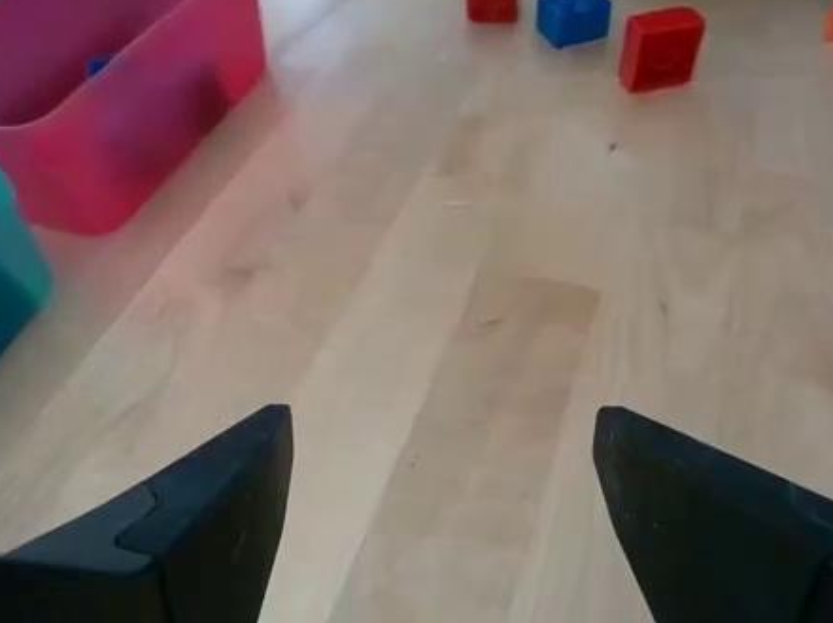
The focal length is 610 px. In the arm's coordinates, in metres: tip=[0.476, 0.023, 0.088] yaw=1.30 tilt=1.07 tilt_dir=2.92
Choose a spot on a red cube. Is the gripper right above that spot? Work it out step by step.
Red cube: at (665, 31)
Where the gripper would land: (452, 604)
Error right in the image ≈ 0.120 m
Error up in the image ≈ 0.244 m
Image right, in the arm's axes = (cos(yaw), sin(yaw)) = (cos(1.30), sin(1.30)) = (0.267, 0.964)
Image up, in the arm's axes = (-sin(yaw), cos(yaw)) = (-0.964, 0.267)
Move = error right · image right + error up · image up = 0.120 · (0.267, 0.964) + 0.244 · (-0.964, 0.267) = (-0.203, 0.181) m
Target = tip + move = (0.476, 0.023) + (-0.203, 0.181) = (0.273, 0.204) m
Distance to move = √((-0.203)² + 0.181²) = 0.272 m
Lined up (within 0.02 m)? 0.272 ≥ 0.02, so no
